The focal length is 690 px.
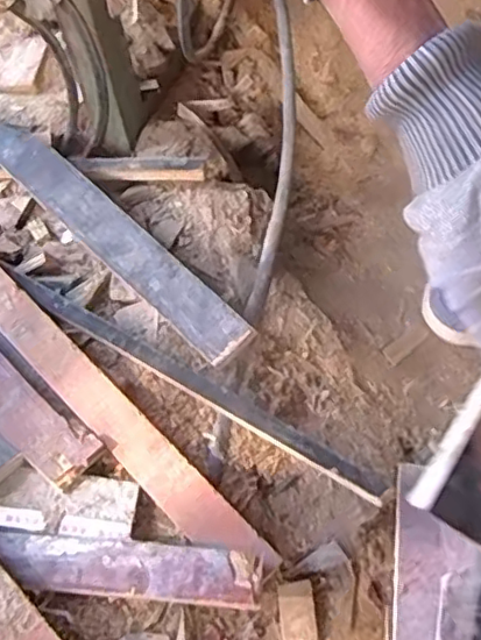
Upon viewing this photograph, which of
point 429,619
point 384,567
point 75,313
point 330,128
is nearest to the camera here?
point 429,619

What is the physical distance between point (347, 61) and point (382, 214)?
24.7 cm

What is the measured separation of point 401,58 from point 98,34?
16.30 inches

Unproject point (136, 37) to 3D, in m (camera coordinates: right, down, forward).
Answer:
(-0.119, -0.324, 0.756)

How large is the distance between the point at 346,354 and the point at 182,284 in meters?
0.16

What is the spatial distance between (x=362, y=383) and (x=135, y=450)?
21.2 centimetres

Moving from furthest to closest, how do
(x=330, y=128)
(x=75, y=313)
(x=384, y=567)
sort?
(x=330, y=128) → (x=75, y=313) → (x=384, y=567)

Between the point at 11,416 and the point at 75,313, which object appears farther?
the point at 75,313

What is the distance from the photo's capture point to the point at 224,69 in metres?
0.82

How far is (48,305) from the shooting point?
2.038 ft

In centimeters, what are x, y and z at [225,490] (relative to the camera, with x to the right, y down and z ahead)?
(-1.2, 13.1, 55.3)

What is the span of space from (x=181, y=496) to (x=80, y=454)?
0.271ft

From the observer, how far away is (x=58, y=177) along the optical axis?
656 mm

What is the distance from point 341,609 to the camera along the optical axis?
0.53 m

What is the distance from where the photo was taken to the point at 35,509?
52.2 cm

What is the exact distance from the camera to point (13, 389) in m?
0.56

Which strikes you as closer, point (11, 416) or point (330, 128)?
point (11, 416)

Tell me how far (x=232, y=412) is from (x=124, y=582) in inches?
5.94

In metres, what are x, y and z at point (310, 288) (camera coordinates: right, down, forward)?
(0.069, -0.033, 0.682)

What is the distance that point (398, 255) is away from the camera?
744 millimetres

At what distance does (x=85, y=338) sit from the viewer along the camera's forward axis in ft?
1.97

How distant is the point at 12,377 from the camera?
1.858 ft

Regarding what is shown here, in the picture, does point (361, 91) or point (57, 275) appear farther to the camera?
point (361, 91)
